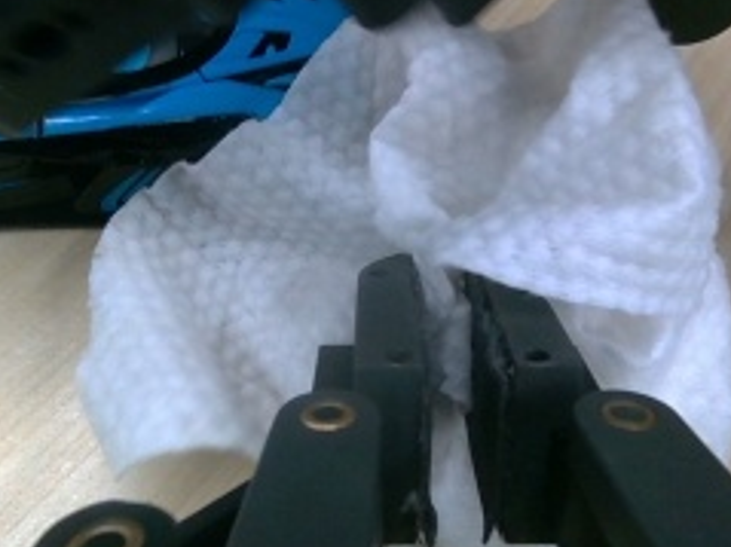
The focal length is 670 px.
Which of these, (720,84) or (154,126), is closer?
(154,126)

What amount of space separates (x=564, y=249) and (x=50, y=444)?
8.3 centimetres

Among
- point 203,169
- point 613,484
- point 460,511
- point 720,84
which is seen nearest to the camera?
point 613,484

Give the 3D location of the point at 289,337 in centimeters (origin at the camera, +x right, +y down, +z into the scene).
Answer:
(-1.1, 0.9, 9.4)

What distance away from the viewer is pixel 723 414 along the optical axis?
0.304ft

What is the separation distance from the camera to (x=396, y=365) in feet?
0.226

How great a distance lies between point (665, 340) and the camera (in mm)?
91

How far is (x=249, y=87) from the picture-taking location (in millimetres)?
115

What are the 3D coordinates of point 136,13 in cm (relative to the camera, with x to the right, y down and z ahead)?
(-2.7, -3.1, 7.9)

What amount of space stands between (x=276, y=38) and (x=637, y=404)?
9.2 centimetres

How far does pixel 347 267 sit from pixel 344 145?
0.020m

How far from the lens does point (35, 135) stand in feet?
0.337

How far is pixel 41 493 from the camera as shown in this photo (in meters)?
0.101

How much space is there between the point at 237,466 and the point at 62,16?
0.063m

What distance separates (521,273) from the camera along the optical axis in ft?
0.285

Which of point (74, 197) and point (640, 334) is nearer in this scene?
point (640, 334)

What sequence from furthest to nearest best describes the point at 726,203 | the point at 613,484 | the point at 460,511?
the point at 726,203
the point at 460,511
the point at 613,484

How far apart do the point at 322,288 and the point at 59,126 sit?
0.049 meters

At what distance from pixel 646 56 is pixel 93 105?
3.35 inches

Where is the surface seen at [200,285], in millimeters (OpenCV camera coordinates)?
(-24, 2, 96)

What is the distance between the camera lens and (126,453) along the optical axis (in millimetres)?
87

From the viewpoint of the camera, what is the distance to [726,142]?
0.171 m

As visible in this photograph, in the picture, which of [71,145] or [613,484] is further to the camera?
[71,145]
